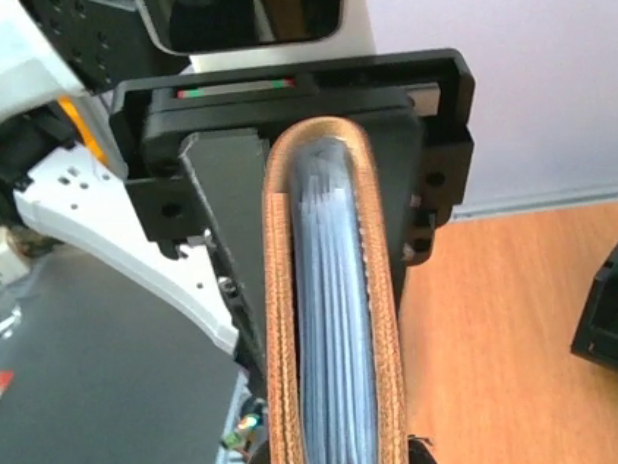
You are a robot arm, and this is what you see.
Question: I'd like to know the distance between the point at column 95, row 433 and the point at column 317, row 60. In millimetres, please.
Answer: About 517 millimetres.

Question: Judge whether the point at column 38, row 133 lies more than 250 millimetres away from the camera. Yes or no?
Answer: Yes.

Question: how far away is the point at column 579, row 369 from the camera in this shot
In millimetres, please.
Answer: About 470 millimetres.

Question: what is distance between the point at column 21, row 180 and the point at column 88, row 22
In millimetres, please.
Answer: About 215 millimetres.

